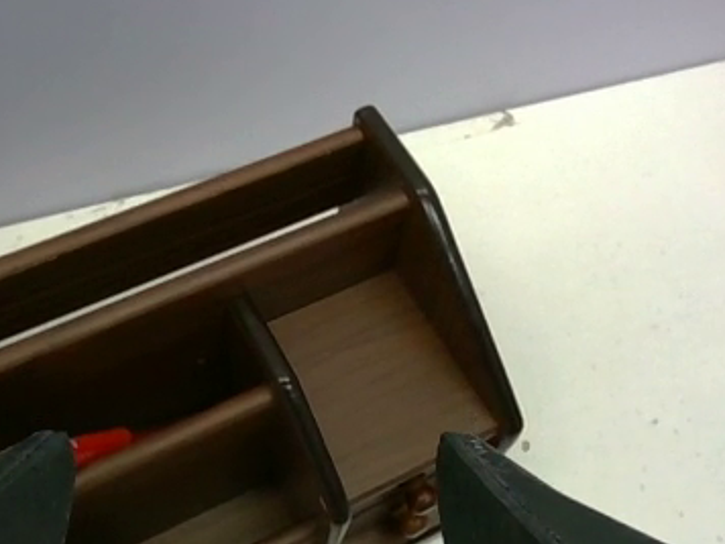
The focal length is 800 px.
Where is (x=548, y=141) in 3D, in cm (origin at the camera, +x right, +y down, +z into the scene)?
(11.2, -7.8, 51.1)

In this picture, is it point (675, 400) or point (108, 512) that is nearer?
point (108, 512)

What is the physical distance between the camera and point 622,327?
0.442 metres

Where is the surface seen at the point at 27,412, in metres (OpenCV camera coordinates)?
(-0.118, 0.049, 0.266)

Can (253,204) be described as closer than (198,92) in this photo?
Yes

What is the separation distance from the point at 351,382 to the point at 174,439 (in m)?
0.074

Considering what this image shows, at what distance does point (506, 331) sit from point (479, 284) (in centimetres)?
3.1

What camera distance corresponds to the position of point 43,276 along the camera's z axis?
0.895 ft

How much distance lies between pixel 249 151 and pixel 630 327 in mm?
232

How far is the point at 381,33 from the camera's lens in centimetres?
43.2

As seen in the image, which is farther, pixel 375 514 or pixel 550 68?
pixel 550 68

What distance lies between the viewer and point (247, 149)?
461 millimetres

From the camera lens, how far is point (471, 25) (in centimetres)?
45.5

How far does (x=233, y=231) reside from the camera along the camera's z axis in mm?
309

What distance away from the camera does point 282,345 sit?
310 mm

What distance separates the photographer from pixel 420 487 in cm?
31.1

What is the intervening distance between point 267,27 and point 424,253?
160mm

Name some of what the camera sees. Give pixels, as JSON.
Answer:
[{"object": "wooden organizer", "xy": [216, 394]}]
